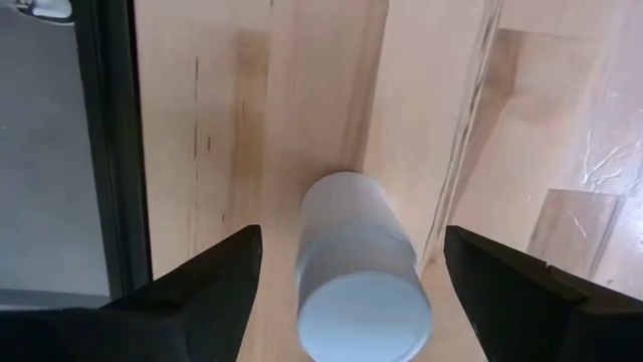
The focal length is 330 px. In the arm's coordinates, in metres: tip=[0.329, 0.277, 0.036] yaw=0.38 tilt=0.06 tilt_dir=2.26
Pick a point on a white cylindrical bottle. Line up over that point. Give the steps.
White cylindrical bottle: pixel (358, 266)
Going straight down, the gripper lands at: (359, 236)
Gap right in the picture ≈ -0.003 m
Gap up in the picture ≈ 0.006 m, ignoring height (the point only appears below the landing spot because of the viewpoint)
Picture right, in the arm's axes = (cos(yaw), sin(yaw)) = (cos(0.38), sin(0.38)) = (0.929, 0.371)
Picture up, in the arm's axes = (-sin(yaw), cos(yaw)) = (-0.371, 0.929)
Move = gap right × picture right + gap up × picture up = -0.003 × (0.929, 0.371) + 0.006 × (-0.371, 0.929) = (-0.005, 0.004) m
Goal = tip + move = (0.329, 0.277) + (-0.005, 0.004) = (0.324, 0.281) m
Distance to move = √((-0.005)² + 0.004²) = 0.006 m
Lined up before moving (within 0.02 m)? 0.006 < 0.02, so yes
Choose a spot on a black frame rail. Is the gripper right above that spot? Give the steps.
Black frame rail: pixel (105, 151)
Going straight down, the gripper lands at: (359, 236)
Gap right in the picture ≈ -0.106 m
Gap up in the picture ≈ 0.020 m
Picture right, in the arm's axes = (cos(yaw), sin(yaw)) = (cos(0.38), sin(0.38)) = (0.929, 0.371)
Picture up, in the arm's axes = (-sin(yaw), cos(yaw)) = (-0.371, 0.929)
Move = gap right × picture right + gap up × picture up = -0.106 × (0.929, 0.371) + 0.020 × (-0.371, 0.929) = (-0.106, -0.021) m
Goal = tip + move = (0.329, 0.277) + (-0.106, -0.021) = (0.223, 0.256) m
Distance to move = √((-0.106)² + (-0.021)²) = 0.108 m
Lined up (within 0.02 m)? 0.108 ≥ 0.02, so no
